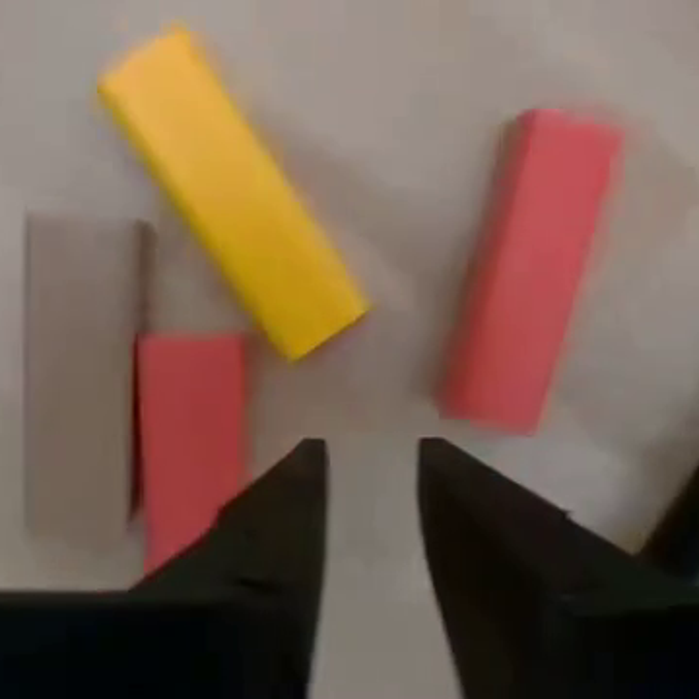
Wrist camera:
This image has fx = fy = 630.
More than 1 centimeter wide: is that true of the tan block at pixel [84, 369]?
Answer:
yes
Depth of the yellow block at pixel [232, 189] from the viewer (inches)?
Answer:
5.4 inches
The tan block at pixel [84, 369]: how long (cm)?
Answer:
7.5 centimeters
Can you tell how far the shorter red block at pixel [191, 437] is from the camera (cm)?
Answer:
14.7 centimeters
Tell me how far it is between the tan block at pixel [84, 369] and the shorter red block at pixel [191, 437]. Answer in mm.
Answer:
29 millimeters
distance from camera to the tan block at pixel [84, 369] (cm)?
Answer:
14.2 centimeters
